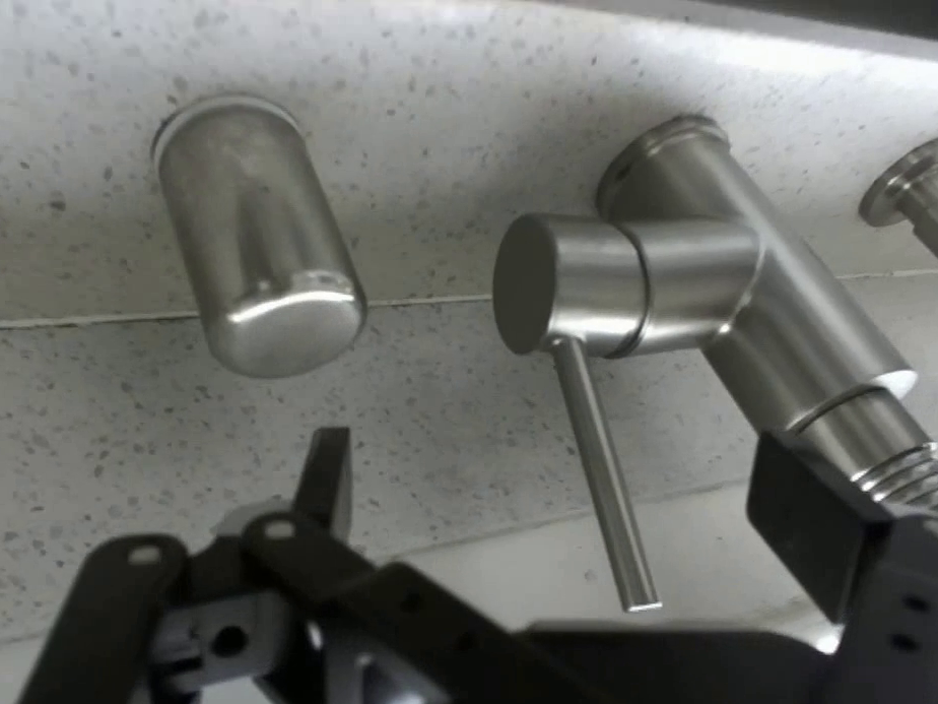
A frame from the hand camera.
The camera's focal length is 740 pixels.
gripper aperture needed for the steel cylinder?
0.039 m
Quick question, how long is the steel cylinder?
0.078 m
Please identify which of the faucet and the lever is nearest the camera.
the lever
